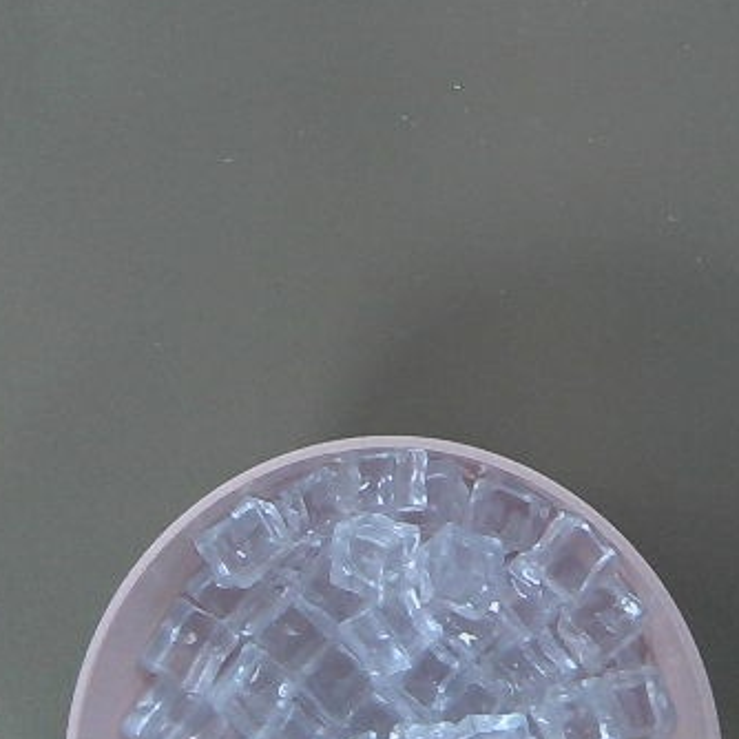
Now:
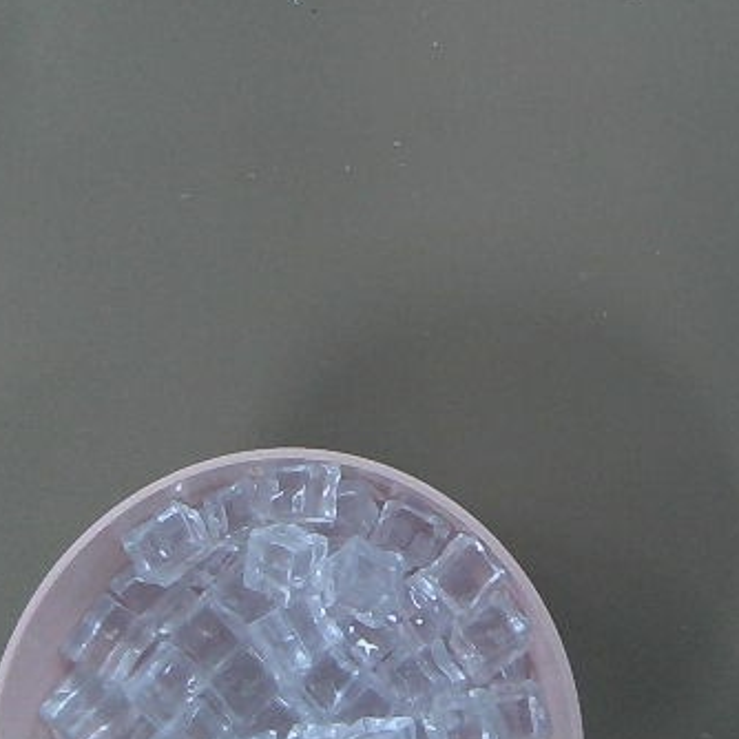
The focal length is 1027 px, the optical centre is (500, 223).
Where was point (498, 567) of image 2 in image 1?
[607, 547]
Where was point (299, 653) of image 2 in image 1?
[396, 651]
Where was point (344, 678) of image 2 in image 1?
[444, 672]
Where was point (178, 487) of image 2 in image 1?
[253, 484]
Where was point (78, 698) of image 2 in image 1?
[162, 711]
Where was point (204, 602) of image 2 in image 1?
[288, 601]
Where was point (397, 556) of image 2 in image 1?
[494, 541]
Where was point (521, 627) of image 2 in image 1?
[634, 609]
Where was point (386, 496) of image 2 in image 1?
[475, 475]
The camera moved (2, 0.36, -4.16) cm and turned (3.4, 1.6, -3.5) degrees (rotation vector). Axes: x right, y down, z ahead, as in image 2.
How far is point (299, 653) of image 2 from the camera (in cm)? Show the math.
Same point in image 1: (396, 651)
Lens distortion: small
With the camera's turn undone = (396, 651) rotated by (-3.4, -1.6, 3.5) degrees = (335, 718)
Shift in y = 718 - 653 = 65 px
Pixels from centre = 718 - 223 = 495 px
Depth = (focal length * move down - pixels from centre * move ahead) / shift = (1027 * 0.36 - 495 * (-4.16)) / 65 = (369.72 - (-2059.2)) / 65 = 2428.92 / 65 = 37.4 cm
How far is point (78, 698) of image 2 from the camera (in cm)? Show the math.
Same point in image 1: (162, 711)
Lens distortion: small
With the camera's turn undone = (162, 711) rotated by (-3.4, -1.6, 3.5) degrees = (87, 770)
Shift in y = 770 - 698 = 72 px
Pixels from centre = 770 - 223 = 547 px
Depth = (focal length * move down - pixels from centre * move ahead) / shift = (1027 * 0.36 - 547 * (-4.16)) / 72 = (369.72 - (-2275.52)) / 72 = 2645.24 / 72 = 36.7 cm
